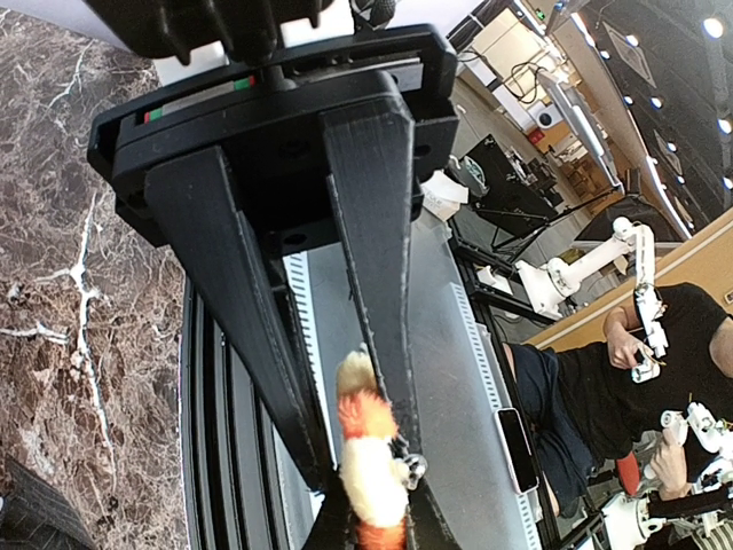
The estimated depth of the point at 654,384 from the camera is 69.3 cm.
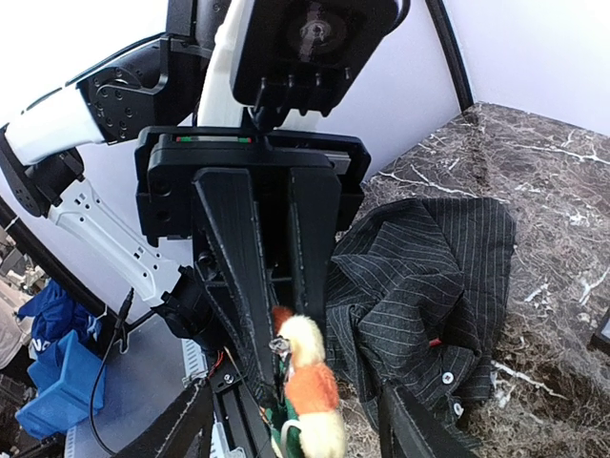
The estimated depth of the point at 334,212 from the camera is 11.7 cm.
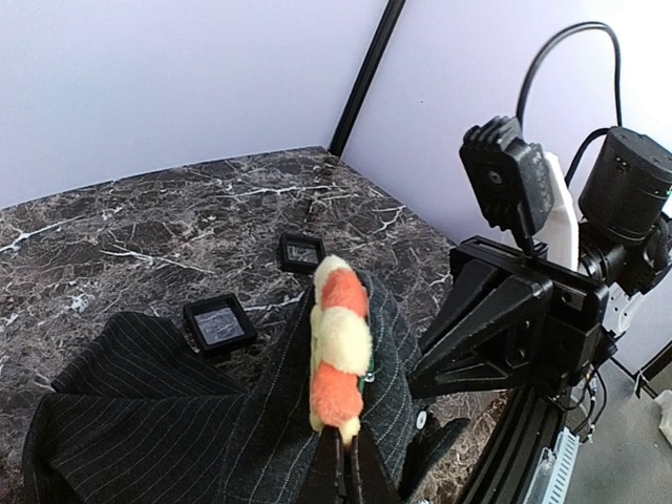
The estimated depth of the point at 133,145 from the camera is 55.1 cm.
